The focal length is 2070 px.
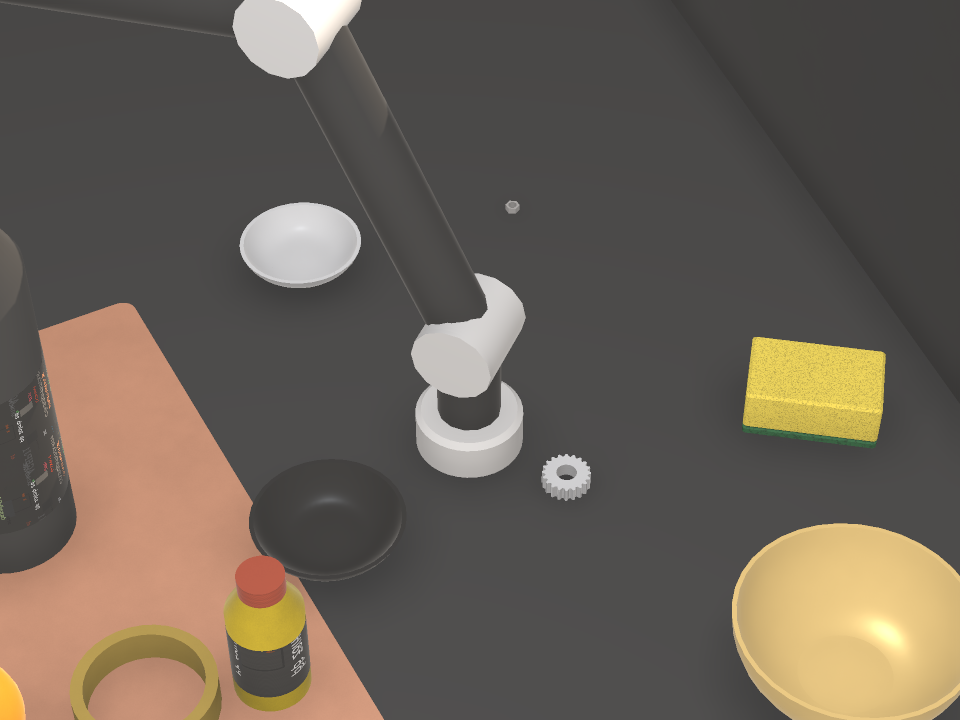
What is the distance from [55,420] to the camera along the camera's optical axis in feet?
4.386

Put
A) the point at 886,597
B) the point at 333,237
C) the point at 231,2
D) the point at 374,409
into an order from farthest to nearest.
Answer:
1. the point at 333,237
2. the point at 374,409
3. the point at 886,597
4. the point at 231,2

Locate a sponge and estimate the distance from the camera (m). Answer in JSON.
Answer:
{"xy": [814, 392], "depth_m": 1.438}

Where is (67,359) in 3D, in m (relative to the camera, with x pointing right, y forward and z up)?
(-0.302, 1.516, 0.000)

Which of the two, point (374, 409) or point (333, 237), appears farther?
point (333, 237)

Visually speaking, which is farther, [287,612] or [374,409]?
[374,409]

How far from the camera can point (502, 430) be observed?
1418 millimetres

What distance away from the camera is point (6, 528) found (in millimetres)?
1343

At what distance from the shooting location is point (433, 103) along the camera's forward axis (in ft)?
5.673

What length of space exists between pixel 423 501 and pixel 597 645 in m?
0.168

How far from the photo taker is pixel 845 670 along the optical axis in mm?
1313

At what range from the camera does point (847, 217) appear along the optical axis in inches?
62.58

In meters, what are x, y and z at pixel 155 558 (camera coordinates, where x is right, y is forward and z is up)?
(-0.217, 1.383, -0.133)

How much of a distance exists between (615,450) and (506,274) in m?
0.197

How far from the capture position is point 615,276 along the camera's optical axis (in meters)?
1.579

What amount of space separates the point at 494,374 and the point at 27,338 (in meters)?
0.305

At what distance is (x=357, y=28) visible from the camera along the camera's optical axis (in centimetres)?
180.4

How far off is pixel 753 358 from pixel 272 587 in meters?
0.414
